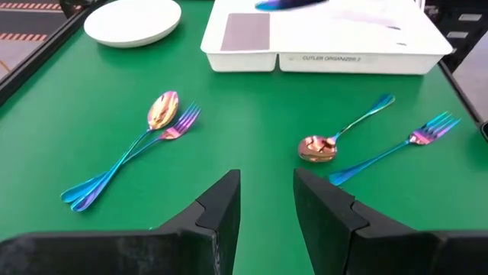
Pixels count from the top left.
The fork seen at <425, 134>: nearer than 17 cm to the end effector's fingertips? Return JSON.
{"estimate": false}
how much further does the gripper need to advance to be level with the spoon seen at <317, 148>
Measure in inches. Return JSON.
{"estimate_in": 7.5}
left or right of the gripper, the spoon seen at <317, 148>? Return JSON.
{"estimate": "right"}
